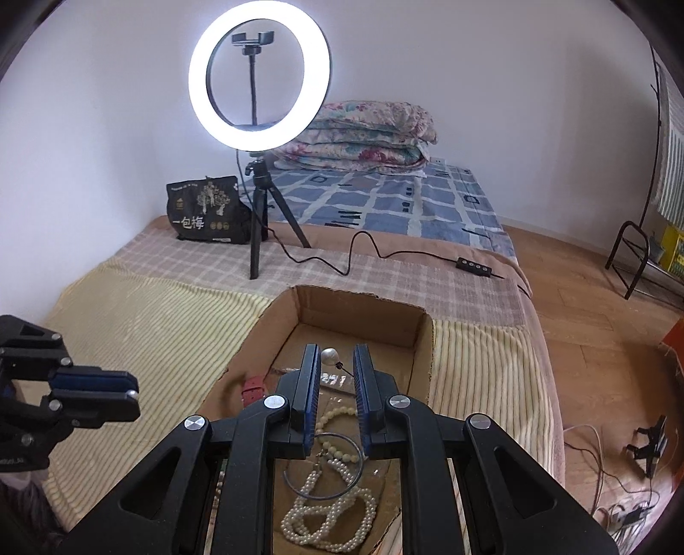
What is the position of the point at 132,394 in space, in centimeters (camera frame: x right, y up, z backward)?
(-10.2, -5.5, -9.3)

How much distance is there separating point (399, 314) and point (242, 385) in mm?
182

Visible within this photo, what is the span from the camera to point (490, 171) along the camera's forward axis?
1249mm

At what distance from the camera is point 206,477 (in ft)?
0.174

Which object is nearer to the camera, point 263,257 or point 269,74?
point 263,257

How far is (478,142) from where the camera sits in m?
1.179

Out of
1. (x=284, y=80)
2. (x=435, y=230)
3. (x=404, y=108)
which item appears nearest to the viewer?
(x=435, y=230)

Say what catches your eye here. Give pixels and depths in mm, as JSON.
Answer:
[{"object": "checked blanket", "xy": [385, 278], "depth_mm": 428}, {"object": "small black tripod", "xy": [261, 218], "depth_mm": 428}, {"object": "blue patterned sheet", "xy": [385, 201], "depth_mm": 776}]

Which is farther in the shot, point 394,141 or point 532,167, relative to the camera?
point 532,167

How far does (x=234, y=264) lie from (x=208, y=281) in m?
0.067

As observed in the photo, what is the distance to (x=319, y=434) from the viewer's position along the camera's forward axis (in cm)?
21.8

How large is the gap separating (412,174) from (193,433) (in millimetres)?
1152

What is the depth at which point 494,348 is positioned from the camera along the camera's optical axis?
29.2cm

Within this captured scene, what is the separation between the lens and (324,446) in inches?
8.27

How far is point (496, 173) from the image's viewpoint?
124.1cm

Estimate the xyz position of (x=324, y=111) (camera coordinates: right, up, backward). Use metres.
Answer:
(-0.048, 0.720, -0.931)

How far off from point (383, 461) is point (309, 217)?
0.598 metres

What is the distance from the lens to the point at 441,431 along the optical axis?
0.219ft
